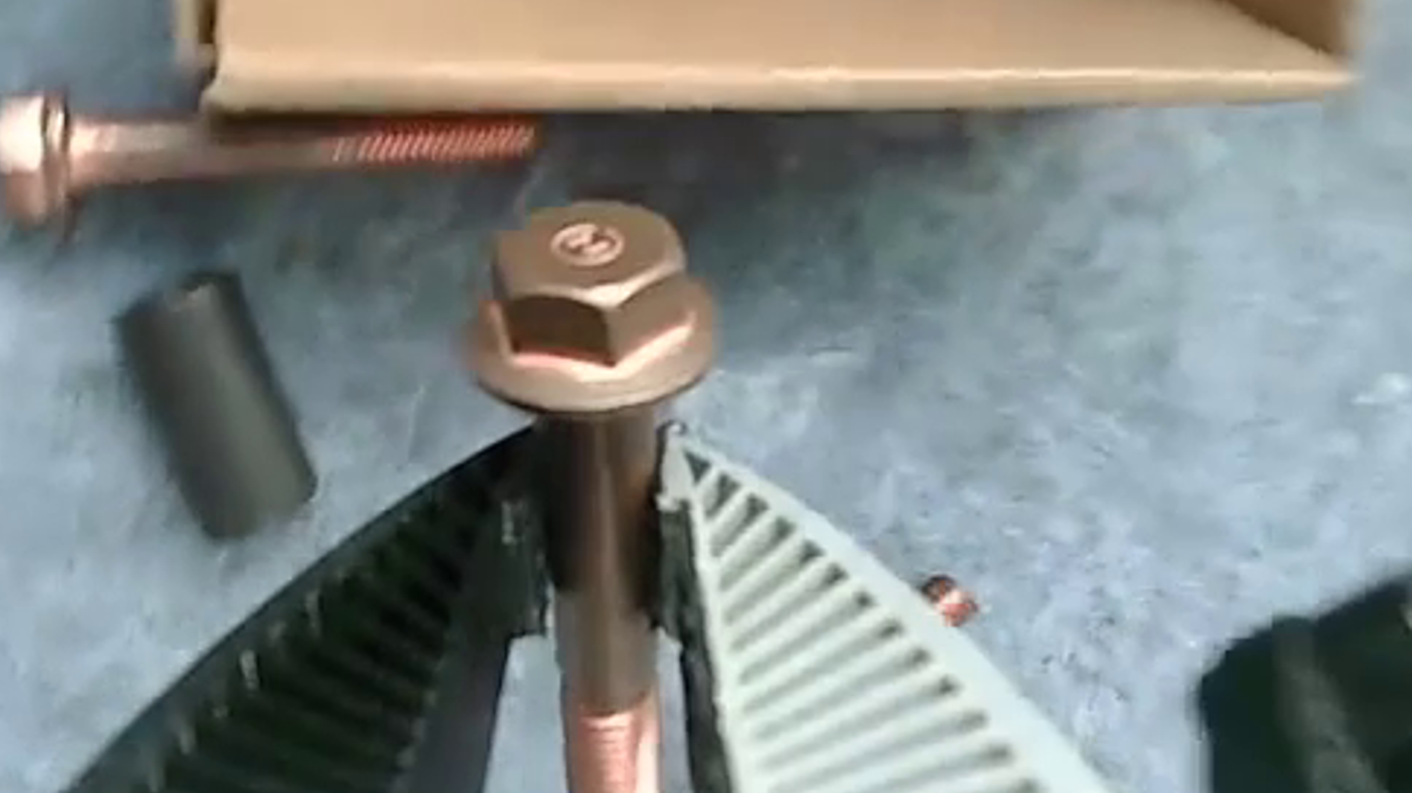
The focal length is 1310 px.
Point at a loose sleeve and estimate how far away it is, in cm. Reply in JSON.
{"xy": [217, 403], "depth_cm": 18.5}
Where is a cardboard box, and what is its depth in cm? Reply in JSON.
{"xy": [765, 45], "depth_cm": 16.6}
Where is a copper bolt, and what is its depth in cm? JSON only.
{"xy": [593, 342], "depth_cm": 10.5}
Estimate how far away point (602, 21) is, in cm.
16.7
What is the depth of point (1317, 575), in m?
0.259
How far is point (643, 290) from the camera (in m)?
0.105
